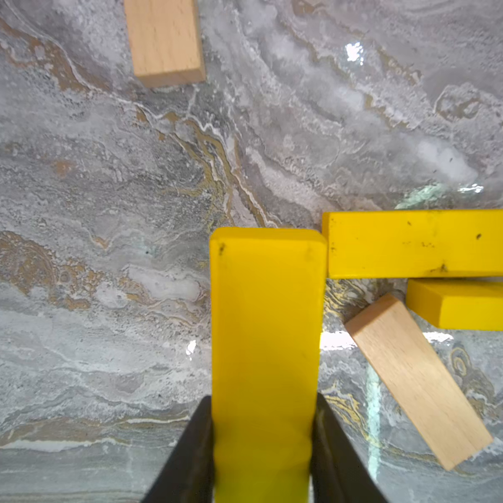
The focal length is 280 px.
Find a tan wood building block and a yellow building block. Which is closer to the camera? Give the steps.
Tan wood building block: pixel (161, 22), depth ≈ 11.9 cm
Yellow building block: pixel (267, 264), depth ≈ 7.0 cm
Comparison: 7.0 < 11.9
Closer to the camera: yellow building block
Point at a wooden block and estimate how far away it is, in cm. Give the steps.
Location: (396, 348)
Endpoints: (368, 307), (469, 456)
Size in the image = √((469 - 368)² + (456 - 307)²) = 180 px
Actual size ≈ 9.1 cm
Distance = focal length × actual size / size in the image = 280 × 9.1 / 180 = 14.2 cm
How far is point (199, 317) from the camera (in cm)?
15.2
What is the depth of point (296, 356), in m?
0.076
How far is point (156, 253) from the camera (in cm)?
14.7
